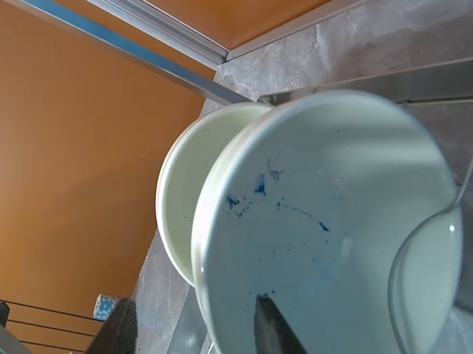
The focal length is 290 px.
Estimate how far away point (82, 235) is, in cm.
62.5
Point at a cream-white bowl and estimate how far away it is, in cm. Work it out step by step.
Location: (200, 143)
Endpoints: (166, 251), (230, 105)
Apparent size = √((230 - 166)² + (251 - 105)²) = 159 px
Actual size ≈ 8.7 cm
Distance = focal length × actual size / apparent size = 290 × 8.7 / 159 = 15.9 cm
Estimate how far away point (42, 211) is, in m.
0.597
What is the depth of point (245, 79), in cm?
47.1
